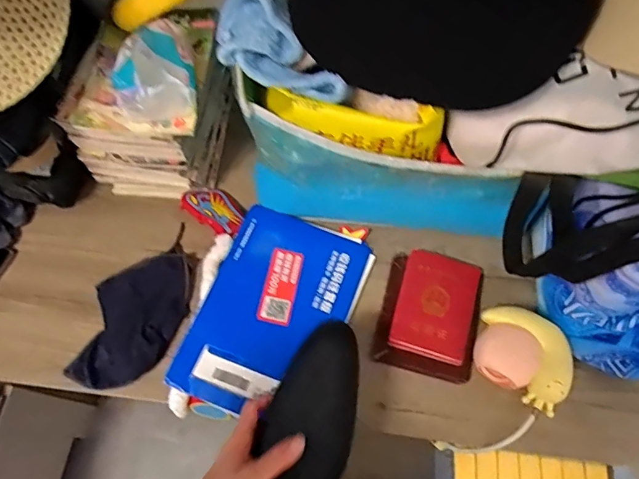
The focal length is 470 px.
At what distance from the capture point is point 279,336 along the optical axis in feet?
1.92

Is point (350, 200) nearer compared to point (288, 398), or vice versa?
point (288, 398)

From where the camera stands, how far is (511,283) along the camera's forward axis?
62.8 centimetres

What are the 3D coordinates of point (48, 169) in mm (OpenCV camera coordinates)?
(-348, -90, 606)

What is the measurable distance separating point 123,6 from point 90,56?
0.246ft

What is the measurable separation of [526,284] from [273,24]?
45.0cm

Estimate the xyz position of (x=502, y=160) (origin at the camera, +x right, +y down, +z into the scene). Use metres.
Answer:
(0.179, -0.077, 0.460)

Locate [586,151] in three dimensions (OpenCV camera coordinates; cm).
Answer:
(24.5, -8.1, 43.3)

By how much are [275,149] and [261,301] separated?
195mm

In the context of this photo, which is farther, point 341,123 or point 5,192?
point 5,192

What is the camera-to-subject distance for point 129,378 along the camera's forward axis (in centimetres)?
57.3

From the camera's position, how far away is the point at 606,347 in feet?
1.76

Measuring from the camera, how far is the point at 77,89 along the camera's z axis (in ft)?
1.89

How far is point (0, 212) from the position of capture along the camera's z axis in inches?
25.26

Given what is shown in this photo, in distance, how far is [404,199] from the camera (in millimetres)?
585

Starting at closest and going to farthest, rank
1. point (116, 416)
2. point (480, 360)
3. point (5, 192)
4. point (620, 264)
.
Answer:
1. point (620, 264)
2. point (480, 360)
3. point (5, 192)
4. point (116, 416)

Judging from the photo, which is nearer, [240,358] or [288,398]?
[288,398]

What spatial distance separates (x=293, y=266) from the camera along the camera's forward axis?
62.2 cm

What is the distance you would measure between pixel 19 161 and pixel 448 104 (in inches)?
19.16

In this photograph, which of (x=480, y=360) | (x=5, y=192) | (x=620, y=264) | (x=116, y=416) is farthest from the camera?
(x=116, y=416)

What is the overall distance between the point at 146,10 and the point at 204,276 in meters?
0.34

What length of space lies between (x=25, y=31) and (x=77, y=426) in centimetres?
99.2

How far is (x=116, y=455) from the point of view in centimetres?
119.4
